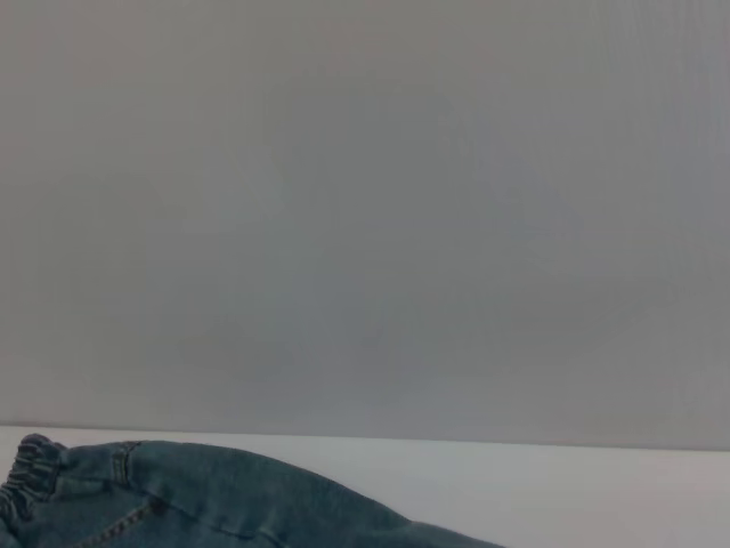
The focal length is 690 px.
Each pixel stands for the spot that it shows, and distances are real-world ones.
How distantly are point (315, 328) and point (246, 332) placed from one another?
5.5 cm

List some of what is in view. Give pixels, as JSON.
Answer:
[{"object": "shorts", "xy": [205, 498]}]

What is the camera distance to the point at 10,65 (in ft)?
1.362

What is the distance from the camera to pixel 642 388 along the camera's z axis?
0.348 metres

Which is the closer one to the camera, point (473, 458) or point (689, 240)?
point (689, 240)

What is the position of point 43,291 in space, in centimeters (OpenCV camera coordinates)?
(-24.6, 1.2, 52.3)

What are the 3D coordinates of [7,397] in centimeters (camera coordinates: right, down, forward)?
(-33.5, 11.2, 64.0)

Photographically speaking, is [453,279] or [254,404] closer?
[453,279]

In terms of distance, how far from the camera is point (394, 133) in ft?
1.091

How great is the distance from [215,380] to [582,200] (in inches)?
11.59

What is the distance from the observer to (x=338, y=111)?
0.339m

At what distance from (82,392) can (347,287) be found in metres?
0.305

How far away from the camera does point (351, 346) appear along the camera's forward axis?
1.367 feet

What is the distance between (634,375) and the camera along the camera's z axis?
34.5cm

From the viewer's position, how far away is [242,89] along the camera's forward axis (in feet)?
1.168

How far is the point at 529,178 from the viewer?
31.6 cm

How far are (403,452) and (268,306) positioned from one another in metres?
0.123

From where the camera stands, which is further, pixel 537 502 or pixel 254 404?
pixel 254 404
